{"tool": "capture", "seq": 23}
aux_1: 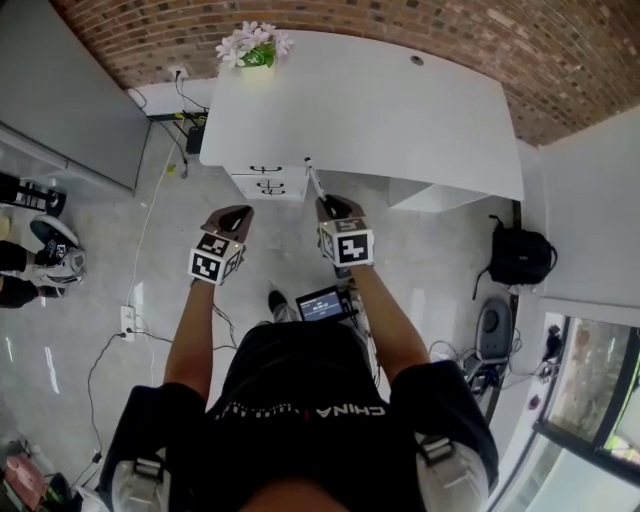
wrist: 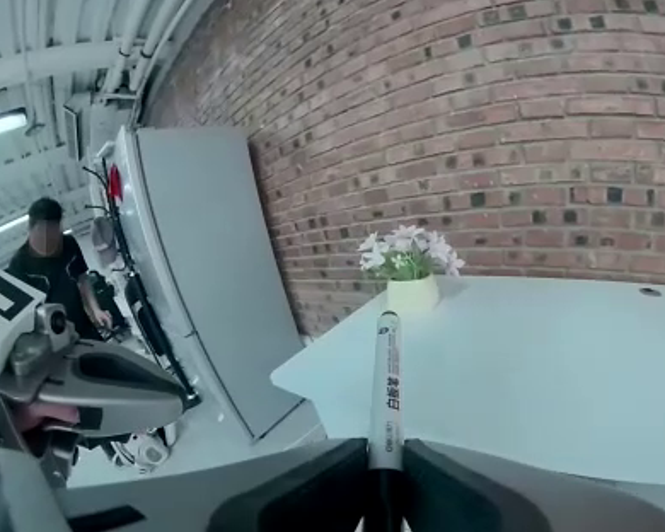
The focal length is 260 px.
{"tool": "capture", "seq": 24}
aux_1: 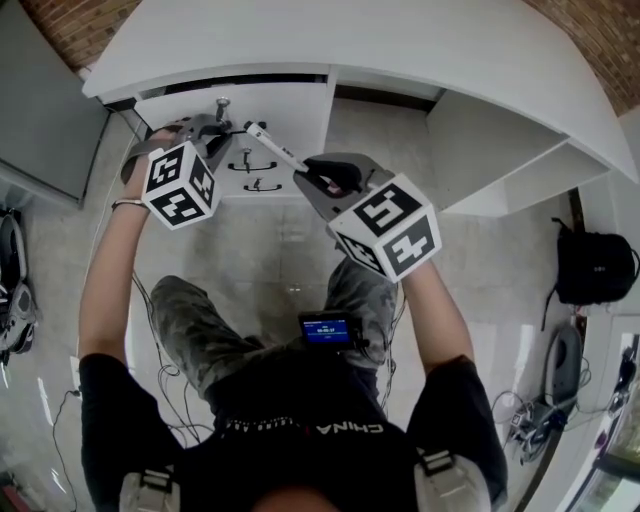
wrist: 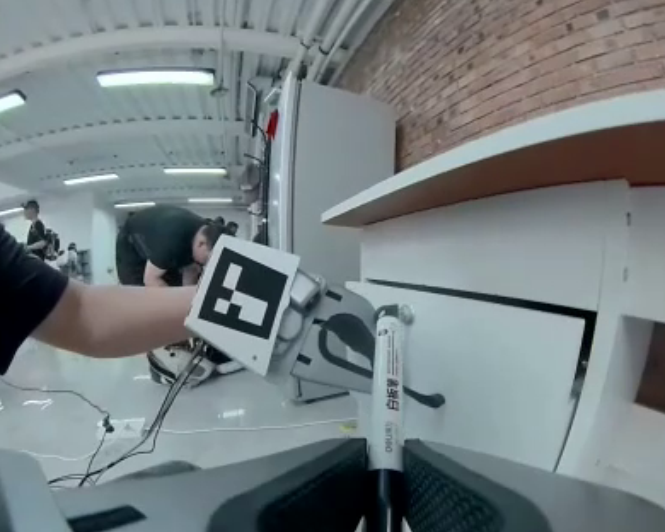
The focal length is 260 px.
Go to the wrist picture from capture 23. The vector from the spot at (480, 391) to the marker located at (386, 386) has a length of 27 cm.
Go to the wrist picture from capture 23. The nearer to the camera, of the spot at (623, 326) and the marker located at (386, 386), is the marker located at (386, 386).
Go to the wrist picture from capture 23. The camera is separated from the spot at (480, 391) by 29 cm.
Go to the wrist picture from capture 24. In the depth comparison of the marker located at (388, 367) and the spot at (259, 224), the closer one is the marker located at (388, 367).
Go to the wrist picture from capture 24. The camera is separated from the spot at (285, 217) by 113 cm.
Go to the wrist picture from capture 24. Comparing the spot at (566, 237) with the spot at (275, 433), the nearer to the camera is the spot at (566, 237).
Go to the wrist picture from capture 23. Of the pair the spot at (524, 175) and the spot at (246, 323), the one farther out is the spot at (246, 323).
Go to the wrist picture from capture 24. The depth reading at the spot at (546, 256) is 13 cm.
